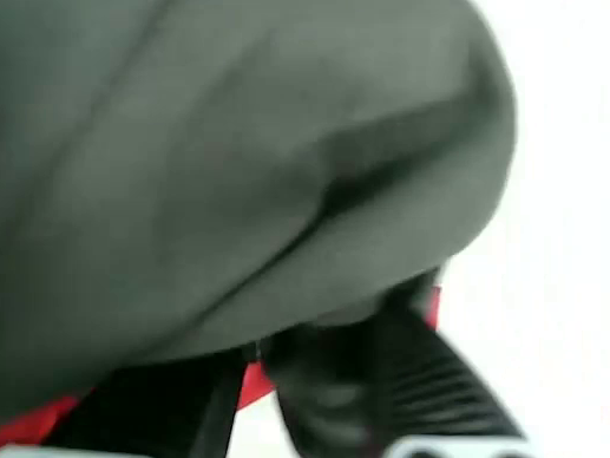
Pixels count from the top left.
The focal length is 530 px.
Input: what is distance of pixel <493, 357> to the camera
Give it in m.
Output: 0.171 m
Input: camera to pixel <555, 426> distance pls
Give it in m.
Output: 0.191 m
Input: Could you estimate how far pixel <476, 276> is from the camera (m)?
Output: 0.155 m
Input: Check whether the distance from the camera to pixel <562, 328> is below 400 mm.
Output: yes
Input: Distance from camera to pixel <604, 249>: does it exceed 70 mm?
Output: yes
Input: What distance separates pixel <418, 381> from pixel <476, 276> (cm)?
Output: 6.9 cm
